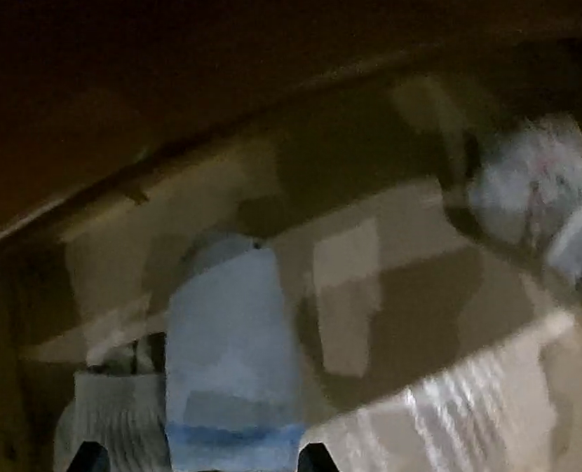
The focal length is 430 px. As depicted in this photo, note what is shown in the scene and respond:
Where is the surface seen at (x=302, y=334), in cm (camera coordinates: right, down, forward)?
(0.6, 4.4, 19.1)

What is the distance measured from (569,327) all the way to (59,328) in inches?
10.47

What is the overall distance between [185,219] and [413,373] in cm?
13.8

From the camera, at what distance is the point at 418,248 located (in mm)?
209

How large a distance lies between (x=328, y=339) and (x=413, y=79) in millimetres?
184

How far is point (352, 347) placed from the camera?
0.615 ft

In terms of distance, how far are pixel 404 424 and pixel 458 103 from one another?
196mm

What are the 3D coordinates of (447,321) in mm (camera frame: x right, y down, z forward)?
(74, 36, 190)

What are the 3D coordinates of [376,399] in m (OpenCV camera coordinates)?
(0.039, 0.069, 0.176)

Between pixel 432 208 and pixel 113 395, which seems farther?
pixel 432 208

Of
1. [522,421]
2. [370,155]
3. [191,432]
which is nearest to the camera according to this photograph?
[191,432]

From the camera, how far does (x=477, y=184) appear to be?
20.0 centimetres

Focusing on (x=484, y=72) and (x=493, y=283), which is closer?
(x=493, y=283)

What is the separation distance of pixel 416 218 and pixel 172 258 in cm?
12.7

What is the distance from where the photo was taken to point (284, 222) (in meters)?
0.22

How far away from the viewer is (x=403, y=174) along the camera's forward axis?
0.756ft

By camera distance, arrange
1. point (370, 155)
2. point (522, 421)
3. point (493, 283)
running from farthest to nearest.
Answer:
point (370, 155), point (493, 283), point (522, 421)

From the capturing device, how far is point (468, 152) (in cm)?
23.7

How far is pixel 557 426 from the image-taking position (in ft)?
0.53

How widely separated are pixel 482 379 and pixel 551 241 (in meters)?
0.07

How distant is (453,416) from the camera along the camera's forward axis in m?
0.17

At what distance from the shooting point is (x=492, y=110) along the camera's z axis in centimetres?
25.3
